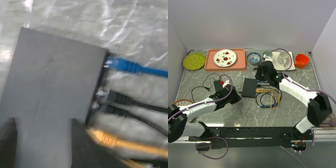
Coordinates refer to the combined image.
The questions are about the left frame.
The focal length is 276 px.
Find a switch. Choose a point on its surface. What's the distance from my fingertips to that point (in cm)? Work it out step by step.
Where the fingertips would meet: pixel (43, 125), depth ≈ 14.9 cm
Switch: pixel (50, 100), depth ≈ 28.8 cm
Forward = object depth − fingertip depth = 28.8 − 14.9 = 13.9 cm
Right of the fingertips ≈ 0.3 cm
Down from the fingertips ≈ -0.8 cm
Total distance = √(forward² + right² + down²) = √(13.9² + 0.3² + (-0.8)²) = 13.9 cm
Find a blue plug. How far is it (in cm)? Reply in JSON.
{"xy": [120, 65], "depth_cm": 27.4}
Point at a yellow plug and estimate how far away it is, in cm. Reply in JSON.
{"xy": [103, 136], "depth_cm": 27.8}
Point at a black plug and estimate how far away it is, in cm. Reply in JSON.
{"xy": [111, 100], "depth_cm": 27.7}
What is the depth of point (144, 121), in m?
0.28
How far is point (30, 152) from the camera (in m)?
0.30
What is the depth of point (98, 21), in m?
0.30
